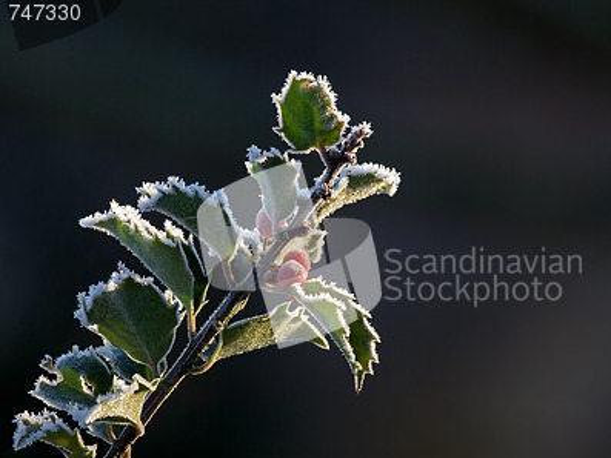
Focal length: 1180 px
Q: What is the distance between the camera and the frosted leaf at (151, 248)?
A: ~35 cm
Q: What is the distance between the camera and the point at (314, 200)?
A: ~36 cm
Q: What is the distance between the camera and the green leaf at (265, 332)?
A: ~36 cm
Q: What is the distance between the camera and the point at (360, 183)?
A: ~36 cm
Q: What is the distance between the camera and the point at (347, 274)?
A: ~41 cm
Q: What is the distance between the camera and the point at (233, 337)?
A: ~36 cm
